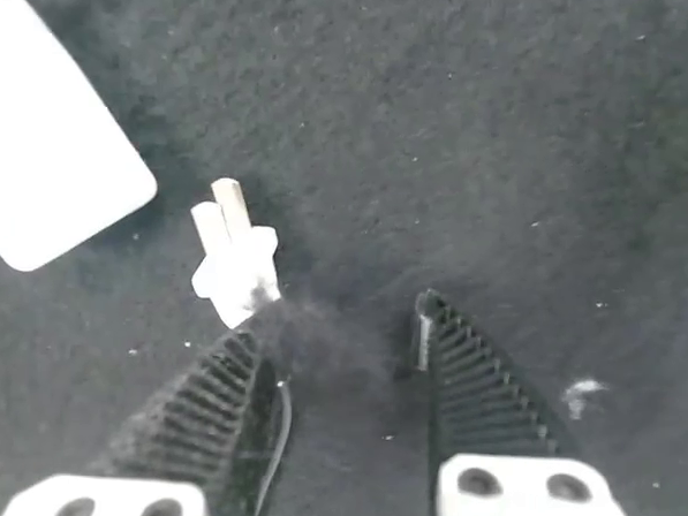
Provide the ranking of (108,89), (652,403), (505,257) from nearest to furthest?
(108,89), (505,257), (652,403)

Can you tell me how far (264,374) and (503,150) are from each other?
3.05 inches

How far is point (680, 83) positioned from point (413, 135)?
67mm

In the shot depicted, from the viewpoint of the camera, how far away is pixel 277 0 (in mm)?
112

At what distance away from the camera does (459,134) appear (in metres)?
0.125

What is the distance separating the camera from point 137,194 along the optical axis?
119 mm

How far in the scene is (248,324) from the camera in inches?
4.75

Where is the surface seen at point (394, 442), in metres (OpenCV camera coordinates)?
(0.015, 0.053, 0.152)

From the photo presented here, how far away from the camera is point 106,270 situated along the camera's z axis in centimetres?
12.8

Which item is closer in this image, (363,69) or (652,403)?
(363,69)

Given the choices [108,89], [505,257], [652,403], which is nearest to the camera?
[108,89]

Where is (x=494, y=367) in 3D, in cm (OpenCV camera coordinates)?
(2.9, 2.1, 10.2)

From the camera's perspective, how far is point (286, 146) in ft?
0.402

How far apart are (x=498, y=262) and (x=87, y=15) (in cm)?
11.2

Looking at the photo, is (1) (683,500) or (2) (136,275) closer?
(2) (136,275)

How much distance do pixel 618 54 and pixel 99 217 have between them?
0.413 ft

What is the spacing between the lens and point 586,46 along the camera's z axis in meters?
0.122

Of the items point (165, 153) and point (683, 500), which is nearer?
point (165, 153)

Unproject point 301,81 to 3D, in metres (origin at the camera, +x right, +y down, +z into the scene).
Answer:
(-0.010, -0.040, 0.118)

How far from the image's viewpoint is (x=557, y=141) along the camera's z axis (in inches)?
5.06

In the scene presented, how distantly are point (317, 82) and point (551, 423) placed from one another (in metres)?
0.084

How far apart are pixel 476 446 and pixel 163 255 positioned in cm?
8.4

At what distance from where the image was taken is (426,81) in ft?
0.396
